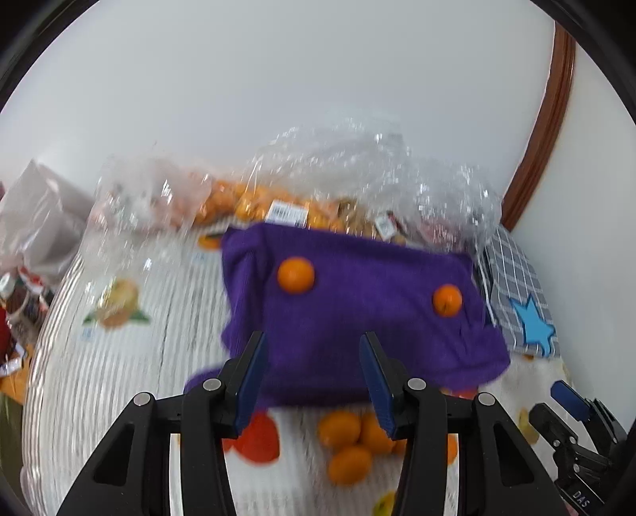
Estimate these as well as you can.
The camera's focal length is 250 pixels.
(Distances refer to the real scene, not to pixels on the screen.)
From the spot at pixel [210, 434] to the spot at pixel [226, 112] it is 42.0 cm.
The depth of the spot at pixel [519, 338] is 28.2 cm.
The camera is separated from the spot at pixel [246, 286] by 22.5 cm.
The depth at the spot at pixel [242, 259] is 24.8 cm.
The depth of the spot at pixel [226, 112] is 31.4 cm.
Seen from the camera, the spot at pixel [210, 434] lies at a depth of 5.3 cm.
As the crow flies, the spot at pixel [179, 301] to the spot at pixel [171, 218] is 10.5 cm.
The distance between the lens and the spot at pixel [179, 301] is 22.9 cm.
